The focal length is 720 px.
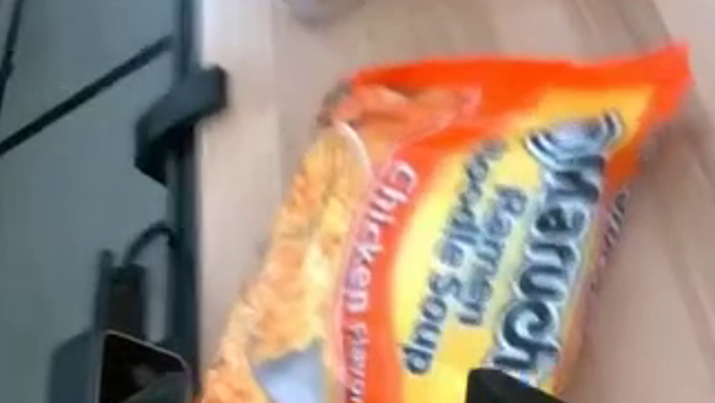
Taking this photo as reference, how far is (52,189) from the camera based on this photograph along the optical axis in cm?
190.1

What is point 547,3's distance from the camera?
0.27m

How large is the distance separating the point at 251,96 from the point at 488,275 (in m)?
0.18

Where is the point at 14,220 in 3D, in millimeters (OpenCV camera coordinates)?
(-978, 50, 1933)

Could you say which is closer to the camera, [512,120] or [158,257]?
[512,120]

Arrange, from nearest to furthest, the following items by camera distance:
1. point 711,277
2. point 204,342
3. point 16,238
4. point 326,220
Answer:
point 711,277
point 326,220
point 204,342
point 16,238

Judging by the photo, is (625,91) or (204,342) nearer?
(625,91)

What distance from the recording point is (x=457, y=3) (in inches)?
11.37

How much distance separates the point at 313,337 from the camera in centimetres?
20.6

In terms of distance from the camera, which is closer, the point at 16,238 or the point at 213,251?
the point at 213,251

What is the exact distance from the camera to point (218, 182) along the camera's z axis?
31.4 cm

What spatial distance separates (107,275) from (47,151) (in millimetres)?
1933

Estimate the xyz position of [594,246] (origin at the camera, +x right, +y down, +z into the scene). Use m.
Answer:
(0.058, 0.012, 0.187)

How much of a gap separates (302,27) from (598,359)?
0.666ft

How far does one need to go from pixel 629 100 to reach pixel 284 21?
184 millimetres

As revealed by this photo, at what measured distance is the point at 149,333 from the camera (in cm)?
26.5

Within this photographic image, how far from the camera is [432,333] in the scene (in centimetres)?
18.9

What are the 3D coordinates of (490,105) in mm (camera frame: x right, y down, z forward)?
(38, -27, 220)

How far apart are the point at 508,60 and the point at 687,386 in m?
0.10

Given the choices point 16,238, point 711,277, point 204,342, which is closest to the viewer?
point 711,277

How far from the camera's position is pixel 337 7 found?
32.6cm

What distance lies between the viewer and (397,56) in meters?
0.29

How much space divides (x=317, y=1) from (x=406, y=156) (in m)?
0.14
